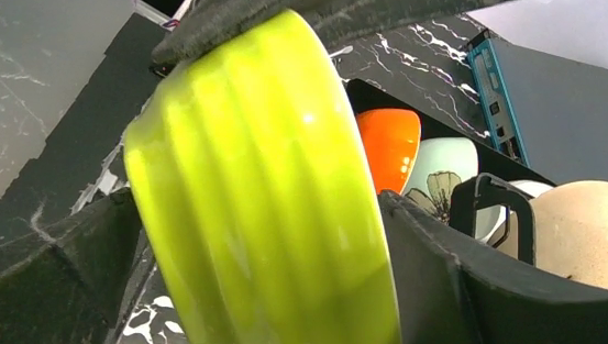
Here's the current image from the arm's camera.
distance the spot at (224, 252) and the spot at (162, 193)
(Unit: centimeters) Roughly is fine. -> I'd say 2 centimeters.
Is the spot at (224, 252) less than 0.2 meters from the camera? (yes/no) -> yes
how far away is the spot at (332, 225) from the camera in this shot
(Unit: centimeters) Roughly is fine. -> Roughly 10 centimeters from the viewpoint.
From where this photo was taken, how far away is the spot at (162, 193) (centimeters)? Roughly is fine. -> It's about 11 centimeters away.
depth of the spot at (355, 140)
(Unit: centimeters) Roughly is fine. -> The spot at (355, 140) sits about 10 centimeters away.
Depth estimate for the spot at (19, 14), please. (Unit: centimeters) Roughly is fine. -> The camera is 42 centimeters from the spot at (19, 14).
